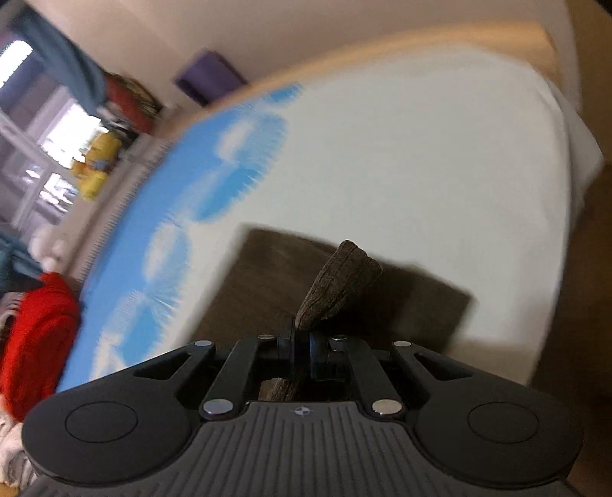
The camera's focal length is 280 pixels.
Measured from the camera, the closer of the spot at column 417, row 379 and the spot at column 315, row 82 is the spot at column 417, row 379.
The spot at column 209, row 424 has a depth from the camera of 5.0 centimetres.
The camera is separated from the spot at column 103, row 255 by 95.8 centimetres.
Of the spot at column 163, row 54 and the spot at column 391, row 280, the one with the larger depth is the spot at column 163, row 54.
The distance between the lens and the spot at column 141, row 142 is 117.4 centimetres.
